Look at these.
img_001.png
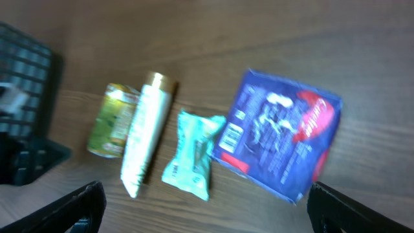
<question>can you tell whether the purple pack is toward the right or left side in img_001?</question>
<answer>right</answer>
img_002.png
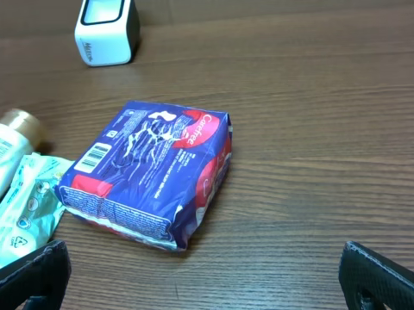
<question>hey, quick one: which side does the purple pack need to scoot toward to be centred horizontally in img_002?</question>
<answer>right</answer>
